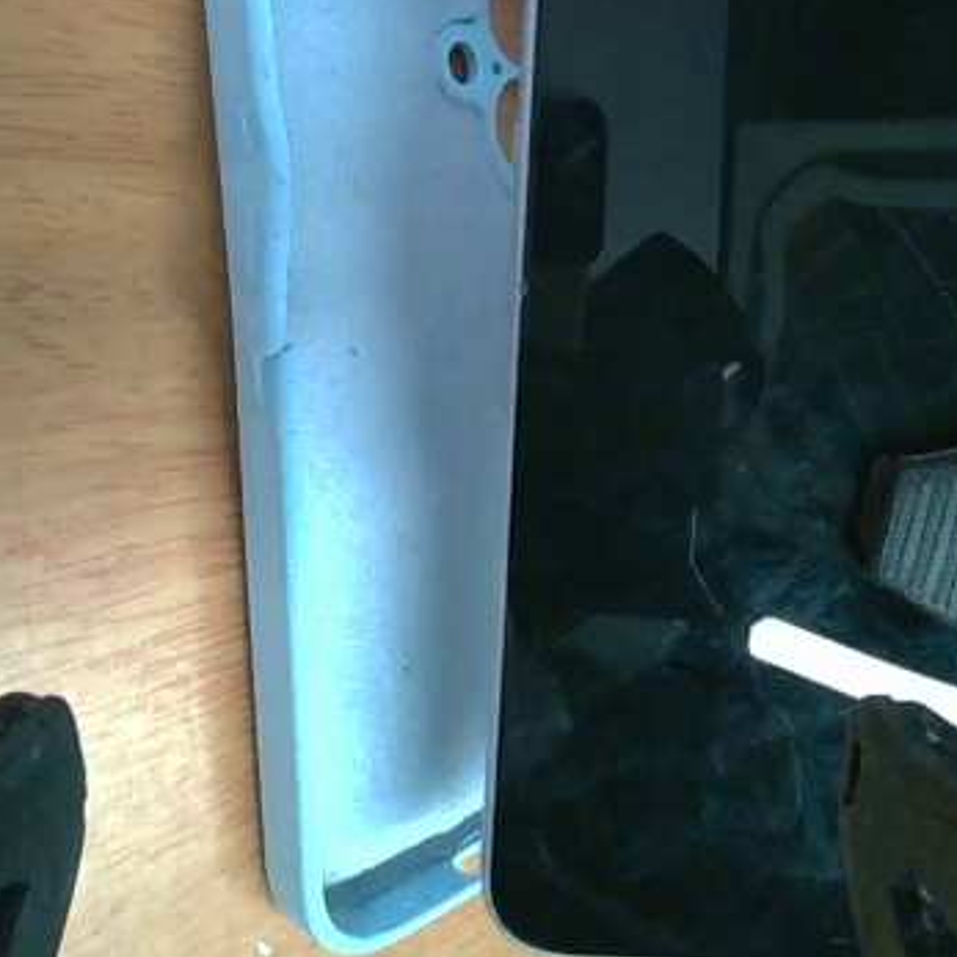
<question>Please give the horizontal and the vertical move that line up the jaws with the phone at pixel 809,92. [centimeters]</question>
<answer>4.1 cm to the right / 4.6 cm up</answer>
<question>tcp to the phone at pixel 809,92 along the approach axis, how far
[centimeters]</question>
<answer>roughly 6.2 cm</answer>
